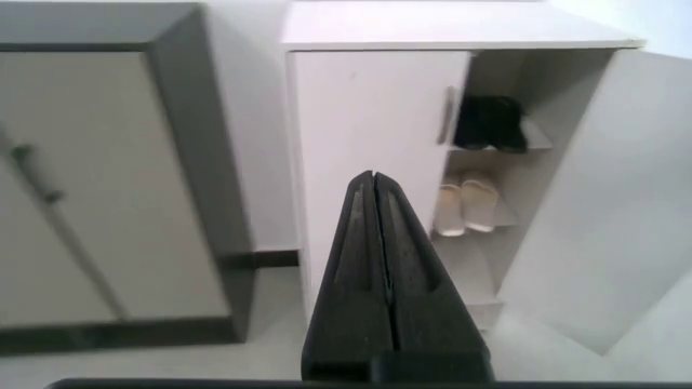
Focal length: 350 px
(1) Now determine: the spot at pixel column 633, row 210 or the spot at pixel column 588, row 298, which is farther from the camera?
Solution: the spot at pixel column 588, row 298
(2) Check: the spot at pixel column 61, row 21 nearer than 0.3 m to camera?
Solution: nope
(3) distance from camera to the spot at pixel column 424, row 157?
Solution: 0.527 m
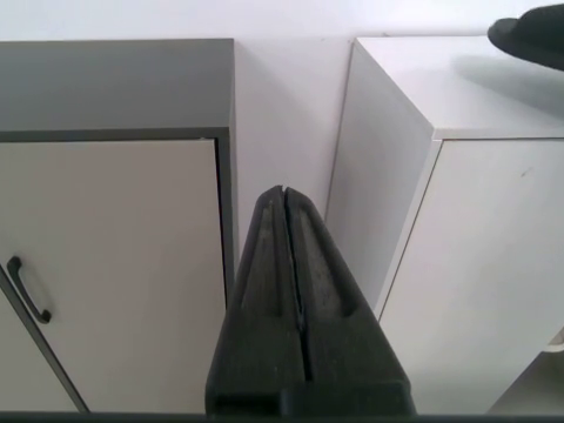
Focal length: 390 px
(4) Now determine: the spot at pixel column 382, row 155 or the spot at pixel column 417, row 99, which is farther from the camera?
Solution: the spot at pixel column 382, row 155
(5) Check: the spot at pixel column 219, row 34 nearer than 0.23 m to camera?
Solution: nope
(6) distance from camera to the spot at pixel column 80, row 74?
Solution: 0.378 m
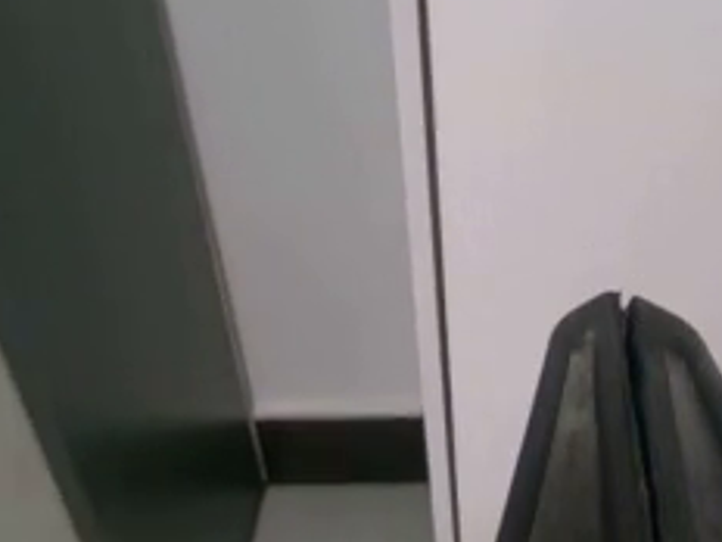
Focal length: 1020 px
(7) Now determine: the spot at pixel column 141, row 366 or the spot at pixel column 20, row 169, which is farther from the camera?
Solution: the spot at pixel column 141, row 366
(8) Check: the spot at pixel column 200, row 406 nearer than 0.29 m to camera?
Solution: nope
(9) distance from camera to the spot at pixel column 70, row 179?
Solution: 0.487 m
